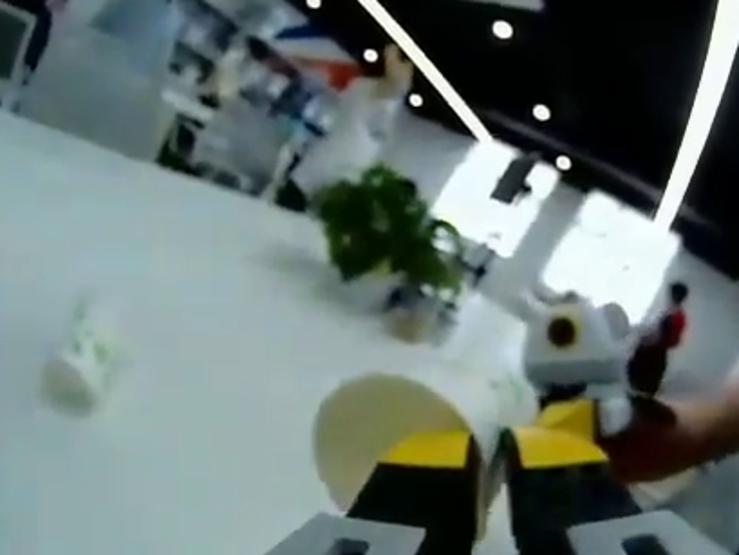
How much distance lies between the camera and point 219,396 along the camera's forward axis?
0.394m

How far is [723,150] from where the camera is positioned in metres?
2.169

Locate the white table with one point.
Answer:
[136, 523]

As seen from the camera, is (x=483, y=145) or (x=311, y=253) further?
(x=483, y=145)

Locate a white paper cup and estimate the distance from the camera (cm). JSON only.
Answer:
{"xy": [376, 429], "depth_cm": 11.2}

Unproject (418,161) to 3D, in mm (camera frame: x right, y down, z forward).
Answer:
(708, -1782, 5744)

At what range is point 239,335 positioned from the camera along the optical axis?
53.0cm

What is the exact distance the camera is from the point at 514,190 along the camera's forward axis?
7.155 feet

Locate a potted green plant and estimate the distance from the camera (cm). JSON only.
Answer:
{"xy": [389, 230], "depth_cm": 78.5}

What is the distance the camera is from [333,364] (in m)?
0.596

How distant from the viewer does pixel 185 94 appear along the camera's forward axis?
4.001 meters

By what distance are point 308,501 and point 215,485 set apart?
0.089 m

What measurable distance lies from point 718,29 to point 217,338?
2044 mm

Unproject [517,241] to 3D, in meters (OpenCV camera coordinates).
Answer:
(2.033, -0.500, 5.010)

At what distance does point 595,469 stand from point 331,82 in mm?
6049

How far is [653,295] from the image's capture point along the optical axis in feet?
12.848

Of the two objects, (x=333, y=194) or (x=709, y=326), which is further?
(x=709, y=326)

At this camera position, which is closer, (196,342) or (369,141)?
(196,342)

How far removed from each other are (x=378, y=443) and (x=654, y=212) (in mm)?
5538

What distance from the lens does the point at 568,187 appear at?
476.8 cm
